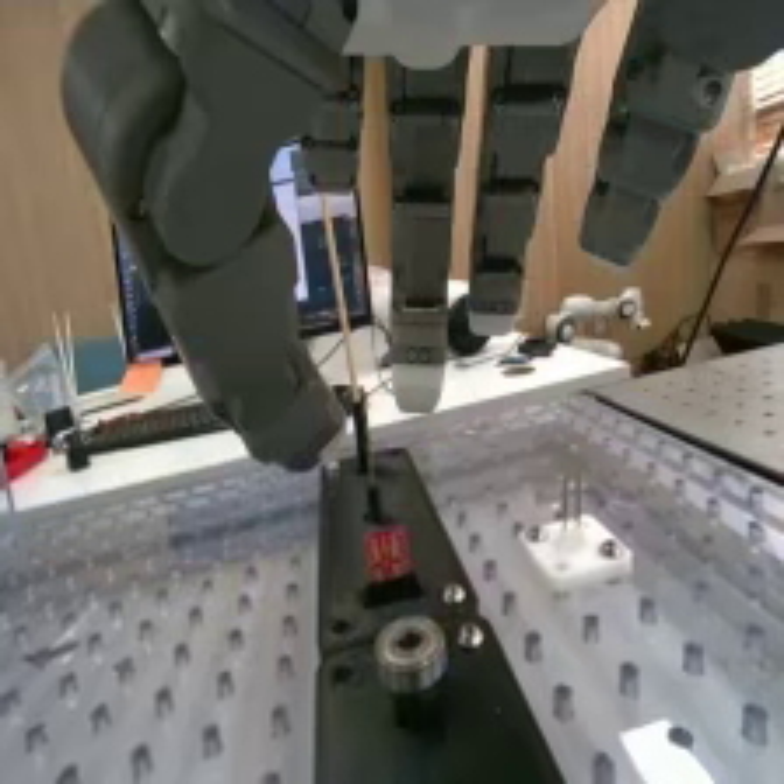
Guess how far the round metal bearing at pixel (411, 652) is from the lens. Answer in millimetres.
154 mm
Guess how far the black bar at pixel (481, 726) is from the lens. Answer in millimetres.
148 mm
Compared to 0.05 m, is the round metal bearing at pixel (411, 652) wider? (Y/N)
N
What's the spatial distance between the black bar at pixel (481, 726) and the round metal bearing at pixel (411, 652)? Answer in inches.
1.1 in
